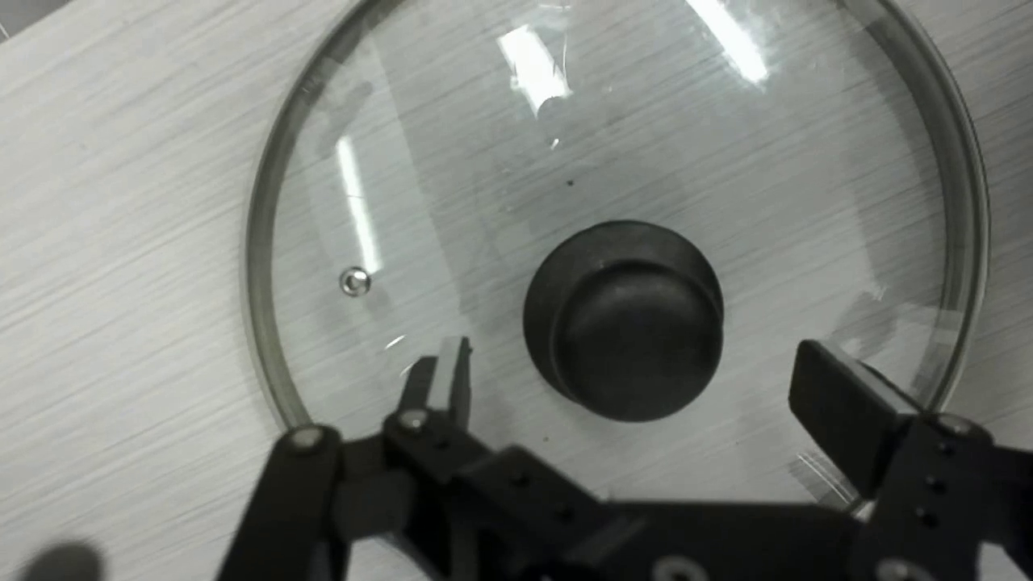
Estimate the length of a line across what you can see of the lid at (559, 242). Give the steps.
Actual size: about 26.0 cm
Endpoints: (247, 232), (984, 256)
Apparent size = sqrt((984 - 247)^2 + (256 - 232)^2) = 737 px
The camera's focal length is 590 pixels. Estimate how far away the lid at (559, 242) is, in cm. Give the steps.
Distance from the camera = focal length * actual size / apparent size = 590 * 26.0 / 737 = 20.8 cm
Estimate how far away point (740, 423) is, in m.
0.23
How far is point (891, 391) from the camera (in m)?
0.13
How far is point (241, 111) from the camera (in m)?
0.20
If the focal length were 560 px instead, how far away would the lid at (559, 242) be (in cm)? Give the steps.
Distance from the camera = focal length * actual size / apparent size = 560 * 26.0 / 737 = 19.8 cm
